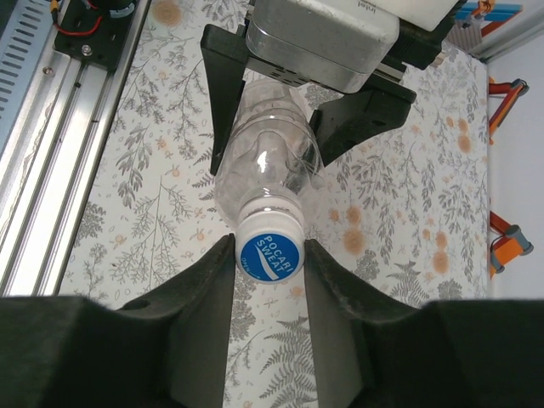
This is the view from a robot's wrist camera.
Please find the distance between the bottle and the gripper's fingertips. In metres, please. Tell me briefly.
0.034 meters away.
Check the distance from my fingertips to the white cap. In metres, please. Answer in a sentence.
I estimate 0.017 meters.
